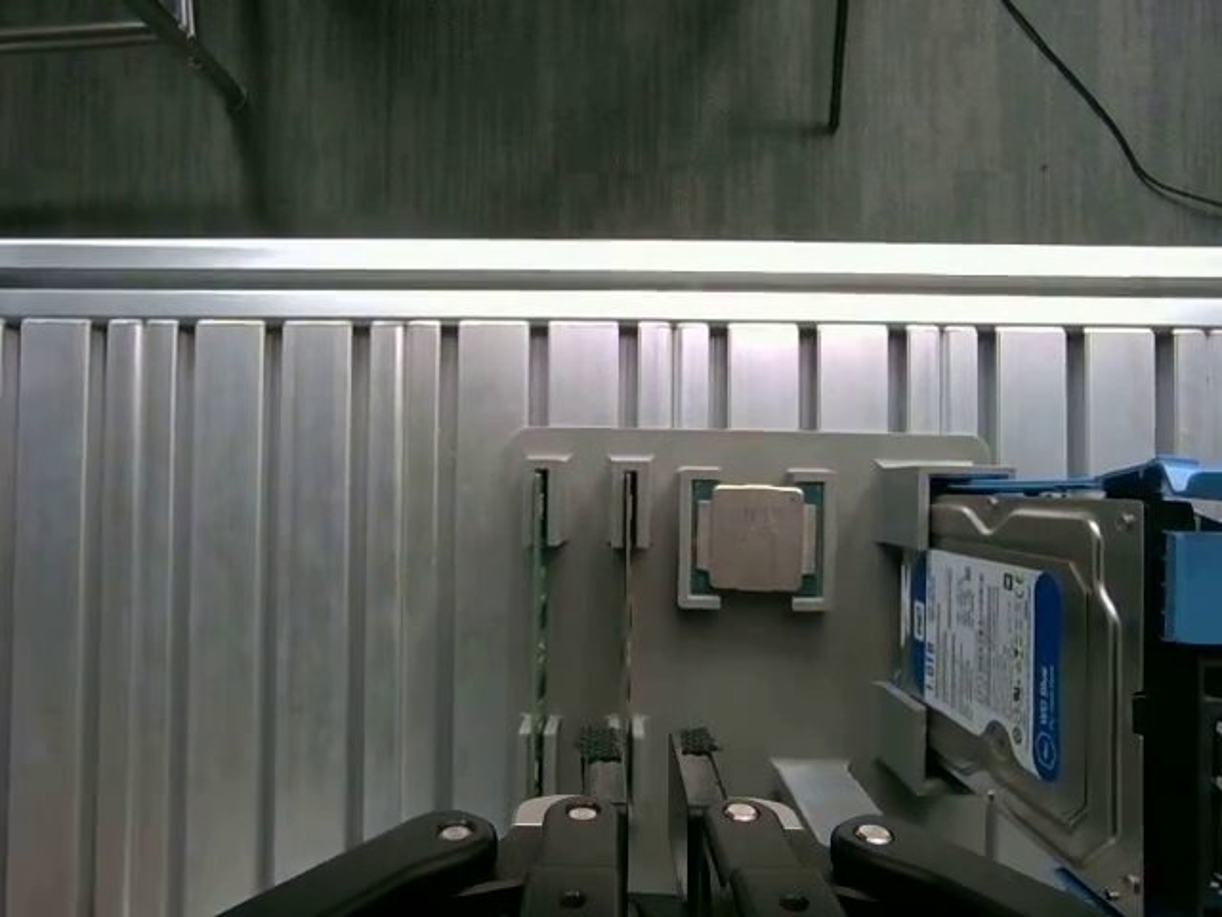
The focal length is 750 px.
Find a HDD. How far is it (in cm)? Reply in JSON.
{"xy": [993, 660], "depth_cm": 23.9}
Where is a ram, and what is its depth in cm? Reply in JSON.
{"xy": [629, 593], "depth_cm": 31.1}
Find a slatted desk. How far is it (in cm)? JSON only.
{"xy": [230, 574], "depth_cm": 33.2}
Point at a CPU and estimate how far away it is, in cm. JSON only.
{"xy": [757, 537], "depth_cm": 31.0}
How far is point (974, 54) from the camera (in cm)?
120.8
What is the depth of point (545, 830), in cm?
10.5
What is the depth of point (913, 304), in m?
0.335
